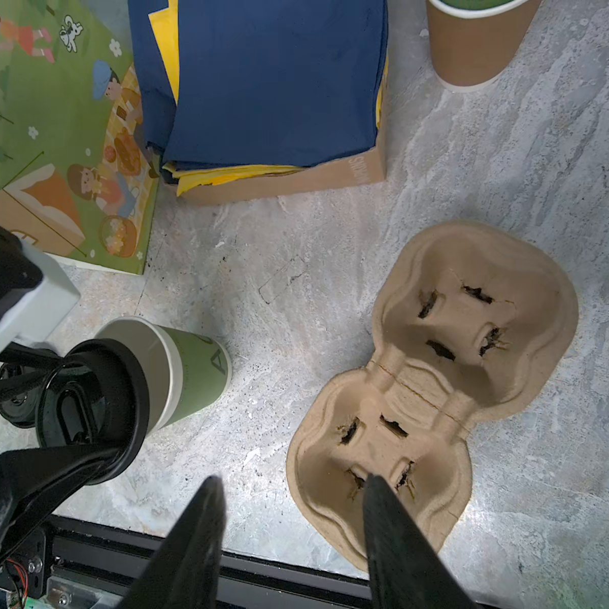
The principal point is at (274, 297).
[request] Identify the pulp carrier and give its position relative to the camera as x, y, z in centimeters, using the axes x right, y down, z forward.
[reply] (13.0, 2.5, 24.3)
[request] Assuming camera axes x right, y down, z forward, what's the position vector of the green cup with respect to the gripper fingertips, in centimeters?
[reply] (-7.7, 0.2, 18.1)
